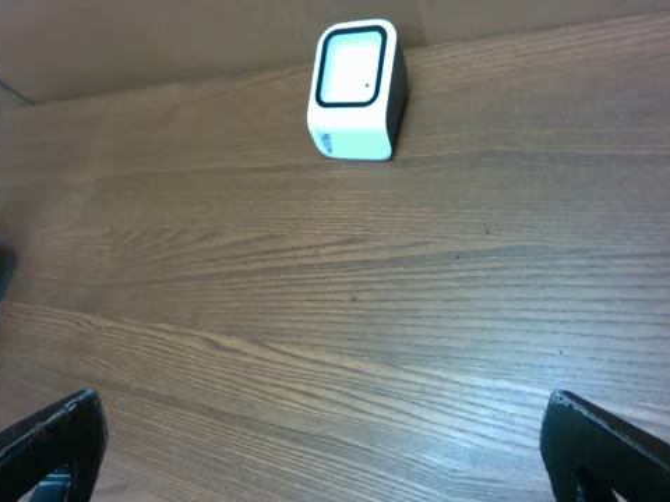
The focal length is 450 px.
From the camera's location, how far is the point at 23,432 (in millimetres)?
71

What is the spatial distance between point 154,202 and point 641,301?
558 millimetres

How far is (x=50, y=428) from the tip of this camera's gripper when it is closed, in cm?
5.0

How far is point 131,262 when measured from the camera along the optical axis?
0.579 m

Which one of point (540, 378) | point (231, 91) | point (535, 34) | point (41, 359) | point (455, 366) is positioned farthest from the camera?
point (231, 91)

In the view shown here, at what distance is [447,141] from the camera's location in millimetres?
478

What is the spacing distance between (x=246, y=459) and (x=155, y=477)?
10.4cm

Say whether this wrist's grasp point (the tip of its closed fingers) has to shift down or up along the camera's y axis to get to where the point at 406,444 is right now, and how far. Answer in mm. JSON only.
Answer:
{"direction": "down", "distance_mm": 125}

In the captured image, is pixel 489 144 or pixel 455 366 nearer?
pixel 455 366

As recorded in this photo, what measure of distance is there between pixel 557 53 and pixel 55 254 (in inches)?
27.39

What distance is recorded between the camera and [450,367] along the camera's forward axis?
386mm

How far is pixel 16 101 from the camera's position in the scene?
2.966ft

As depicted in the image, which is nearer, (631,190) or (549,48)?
(631,190)

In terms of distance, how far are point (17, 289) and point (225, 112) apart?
40.1 centimetres

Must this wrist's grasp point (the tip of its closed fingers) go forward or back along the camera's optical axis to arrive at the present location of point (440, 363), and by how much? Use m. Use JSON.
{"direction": "forward", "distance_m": 0.295}

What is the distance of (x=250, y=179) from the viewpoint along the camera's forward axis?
560 mm

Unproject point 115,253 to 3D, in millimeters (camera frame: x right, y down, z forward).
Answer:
(-296, 3, 598)

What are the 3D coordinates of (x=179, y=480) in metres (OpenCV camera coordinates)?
(-0.151, 0.223, 0.433)

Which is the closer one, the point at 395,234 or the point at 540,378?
the point at 540,378

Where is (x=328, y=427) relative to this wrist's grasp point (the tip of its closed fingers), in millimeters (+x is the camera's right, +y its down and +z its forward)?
(-3, 123, 307)

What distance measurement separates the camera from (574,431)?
8.5 cm

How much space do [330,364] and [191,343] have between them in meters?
0.166

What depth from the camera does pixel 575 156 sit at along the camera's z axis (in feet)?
1.382

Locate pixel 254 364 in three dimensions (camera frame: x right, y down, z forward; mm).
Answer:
(-81, 114, 453)

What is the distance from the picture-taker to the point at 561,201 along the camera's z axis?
0.409 metres

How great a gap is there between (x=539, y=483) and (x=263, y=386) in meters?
0.247

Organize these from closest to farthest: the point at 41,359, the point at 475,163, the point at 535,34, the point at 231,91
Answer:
the point at 475,163
the point at 535,34
the point at 41,359
the point at 231,91
